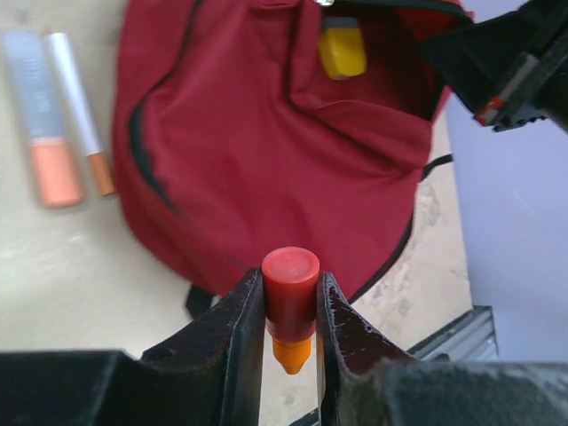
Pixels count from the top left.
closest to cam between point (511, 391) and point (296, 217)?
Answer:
Point (511, 391)
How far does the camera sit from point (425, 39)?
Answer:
10.9 in
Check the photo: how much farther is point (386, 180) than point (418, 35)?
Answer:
2.1 in
